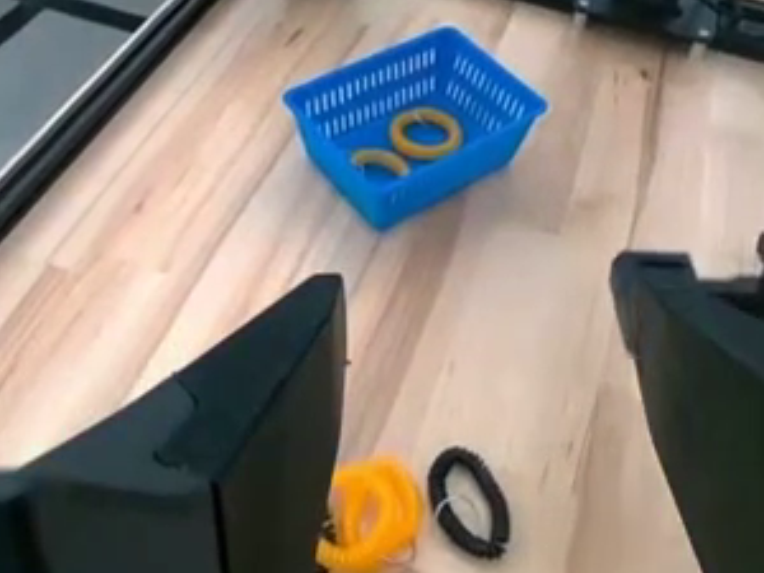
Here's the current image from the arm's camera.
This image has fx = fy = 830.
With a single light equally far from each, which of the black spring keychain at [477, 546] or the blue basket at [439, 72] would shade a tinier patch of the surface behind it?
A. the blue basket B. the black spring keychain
B
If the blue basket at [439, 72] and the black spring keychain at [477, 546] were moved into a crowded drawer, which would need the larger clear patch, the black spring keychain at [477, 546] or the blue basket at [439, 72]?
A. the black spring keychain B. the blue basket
B
